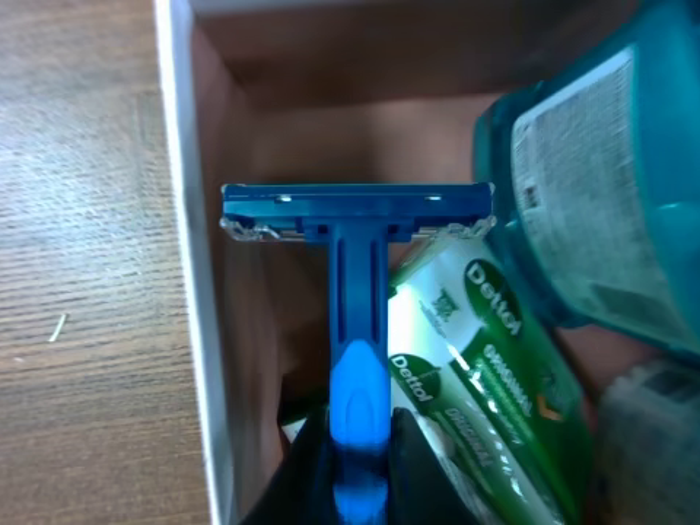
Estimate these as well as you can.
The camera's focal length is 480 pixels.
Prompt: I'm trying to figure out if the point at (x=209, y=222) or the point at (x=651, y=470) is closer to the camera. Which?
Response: the point at (x=209, y=222)

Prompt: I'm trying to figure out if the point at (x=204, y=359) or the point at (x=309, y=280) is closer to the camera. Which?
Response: the point at (x=204, y=359)

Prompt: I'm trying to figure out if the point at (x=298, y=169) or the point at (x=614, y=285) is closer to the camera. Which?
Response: the point at (x=614, y=285)

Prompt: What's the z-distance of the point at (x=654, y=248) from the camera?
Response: 8.4 cm

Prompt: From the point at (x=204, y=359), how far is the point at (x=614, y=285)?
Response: 8.5 cm

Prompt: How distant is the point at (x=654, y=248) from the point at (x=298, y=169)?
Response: 12.0 cm

